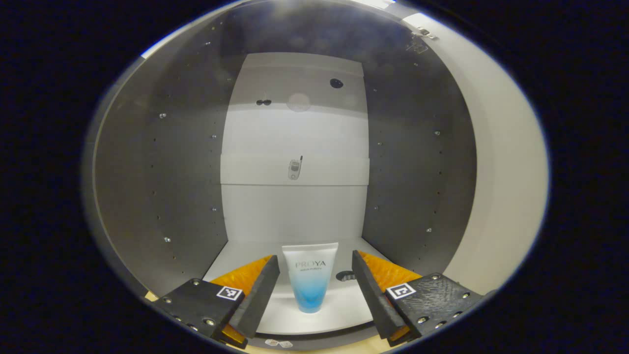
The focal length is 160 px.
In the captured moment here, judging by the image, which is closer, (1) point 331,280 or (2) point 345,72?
(1) point 331,280

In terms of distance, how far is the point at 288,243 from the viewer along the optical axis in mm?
375

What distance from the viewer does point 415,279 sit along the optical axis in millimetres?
68

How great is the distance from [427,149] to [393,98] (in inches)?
6.30

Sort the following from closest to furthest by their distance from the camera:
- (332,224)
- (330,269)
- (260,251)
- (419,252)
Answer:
(330,269) → (419,252) → (260,251) → (332,224)

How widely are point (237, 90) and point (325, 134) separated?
0.931ft

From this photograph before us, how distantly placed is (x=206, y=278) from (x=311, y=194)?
0.32 metres

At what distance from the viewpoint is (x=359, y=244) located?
0.38 m

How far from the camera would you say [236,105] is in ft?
1.09

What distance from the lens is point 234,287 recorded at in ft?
0.24

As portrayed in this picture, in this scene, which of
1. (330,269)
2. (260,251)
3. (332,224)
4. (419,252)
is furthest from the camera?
(332,224)

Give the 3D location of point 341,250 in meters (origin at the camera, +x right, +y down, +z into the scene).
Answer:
(0.069, 0.202, 0.352)

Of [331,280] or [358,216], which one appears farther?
[358,216]

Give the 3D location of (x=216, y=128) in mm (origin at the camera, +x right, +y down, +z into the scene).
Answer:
(-215, -126, 284)

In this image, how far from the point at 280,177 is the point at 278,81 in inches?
11.88

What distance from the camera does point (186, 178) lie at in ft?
0.62

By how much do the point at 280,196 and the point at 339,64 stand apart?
49.2 centimetres

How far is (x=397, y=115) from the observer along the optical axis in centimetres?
26.8

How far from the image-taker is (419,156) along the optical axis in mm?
224

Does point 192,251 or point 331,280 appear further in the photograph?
point 331,280

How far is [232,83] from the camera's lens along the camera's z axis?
307 millimetres

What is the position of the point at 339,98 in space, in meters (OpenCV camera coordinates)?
(0.073, -0.253, 0.380)

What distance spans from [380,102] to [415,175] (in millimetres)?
225
